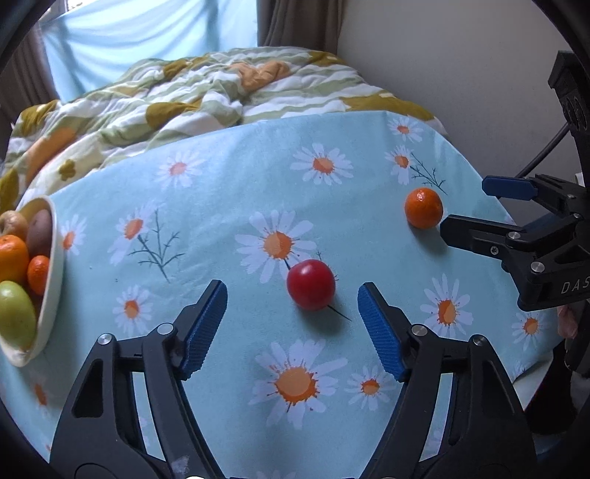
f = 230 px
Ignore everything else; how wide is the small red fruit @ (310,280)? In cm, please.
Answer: 2.9 cm.
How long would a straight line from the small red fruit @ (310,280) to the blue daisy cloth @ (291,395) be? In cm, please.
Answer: 8.0 cm.
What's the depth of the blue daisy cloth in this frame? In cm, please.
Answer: 11.7 cm.
